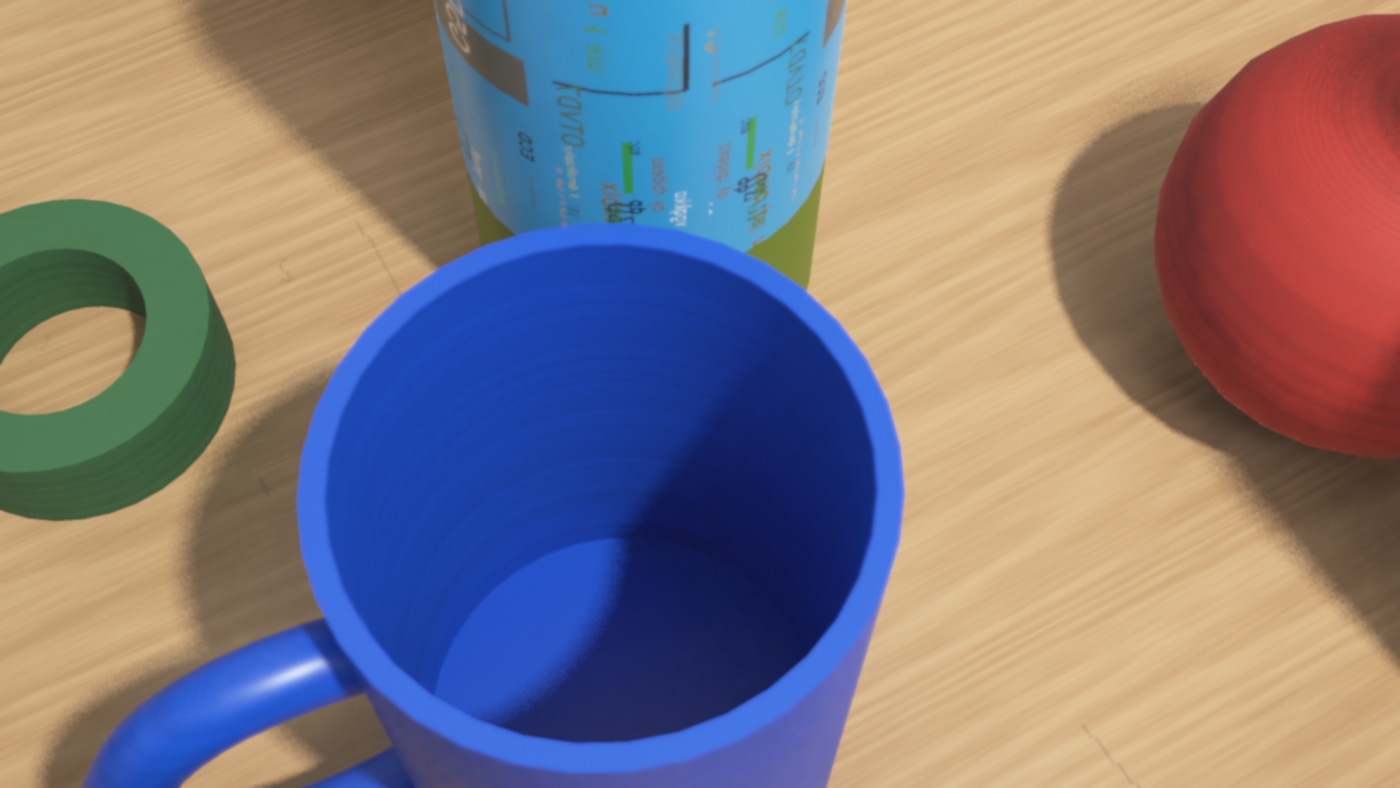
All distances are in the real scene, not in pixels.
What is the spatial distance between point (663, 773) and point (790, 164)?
0.353 ft

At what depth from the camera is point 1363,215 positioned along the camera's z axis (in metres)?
0.24

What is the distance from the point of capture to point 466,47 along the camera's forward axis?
22.4 cm

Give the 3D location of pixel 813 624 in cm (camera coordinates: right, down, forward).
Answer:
(1.7, 3.5, 25.0)

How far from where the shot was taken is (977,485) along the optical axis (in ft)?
0.93

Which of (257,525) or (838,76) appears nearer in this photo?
(257,525)

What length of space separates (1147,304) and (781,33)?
0.12 m

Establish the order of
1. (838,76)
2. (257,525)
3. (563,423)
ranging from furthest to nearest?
1. (838,76)
2. (257,525)
3. (563,423)

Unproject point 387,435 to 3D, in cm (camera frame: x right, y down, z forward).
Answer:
(-3.8, 0.5, 20.2)

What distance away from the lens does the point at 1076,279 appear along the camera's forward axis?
303 mm

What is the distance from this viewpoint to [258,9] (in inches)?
13.05

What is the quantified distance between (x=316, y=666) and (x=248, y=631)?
0.300ft

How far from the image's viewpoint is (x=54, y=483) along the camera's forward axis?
0.871 ft

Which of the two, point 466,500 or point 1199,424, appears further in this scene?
point 1199,424

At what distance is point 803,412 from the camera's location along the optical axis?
208 millimetres

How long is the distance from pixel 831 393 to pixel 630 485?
66 millimetres

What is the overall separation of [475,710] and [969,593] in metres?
0.08

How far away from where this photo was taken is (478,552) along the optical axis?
253mm

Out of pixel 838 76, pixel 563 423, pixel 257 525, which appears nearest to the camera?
pixel 563 423

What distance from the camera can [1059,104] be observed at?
32.2 centimetres

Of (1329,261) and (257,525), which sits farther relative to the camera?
(257,525)

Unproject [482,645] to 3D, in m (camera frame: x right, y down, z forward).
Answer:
(-0.035, 0.040, 0.264)

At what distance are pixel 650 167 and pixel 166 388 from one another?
0.09 meters
